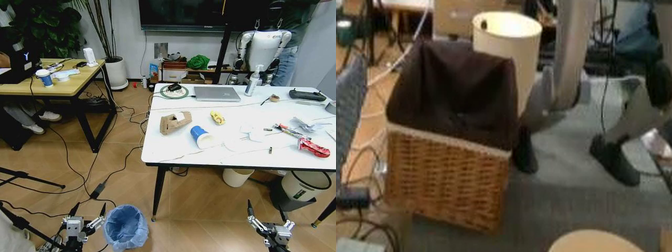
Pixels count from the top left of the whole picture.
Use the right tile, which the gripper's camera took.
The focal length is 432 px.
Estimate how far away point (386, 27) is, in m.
2.570
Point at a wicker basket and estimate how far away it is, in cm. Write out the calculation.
Position in the image: (447, 168)
Edges: (387, 166), (503, 193)
Size in the image = sqrt((503 - 387)^2 + (193 - 166)^2) = 119 px
Actual size ≈ 29.5 cm
Distance = focal length * actual size / size in the image = 432 * 29.5 / 119 = 107.1 cm
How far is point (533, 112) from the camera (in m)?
1.257
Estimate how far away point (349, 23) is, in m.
2.427
